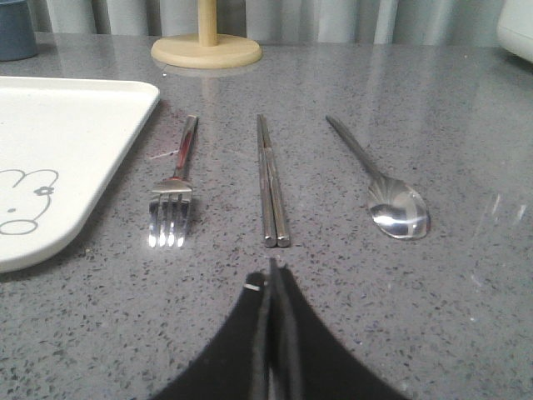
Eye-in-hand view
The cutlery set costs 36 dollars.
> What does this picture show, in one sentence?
It shows metal utensils set out on a speckled grey surface beside a white tray, seen from a gripper's camera.
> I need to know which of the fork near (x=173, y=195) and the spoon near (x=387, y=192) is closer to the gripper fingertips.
The fork
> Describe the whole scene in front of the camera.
A fork, a pair of chopsticks and a spoon are laid out on a grey speckled countertop. A white tray with a cartoon face drawn on it sits to the left, and a round wooden base with an upright post stands at the back. The dark tip of the gripper points in from the bottom of the view.
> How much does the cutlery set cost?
The cutlery set costs 36 dollars.
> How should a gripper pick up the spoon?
Close the jaws across its thin handle and lift it gently.
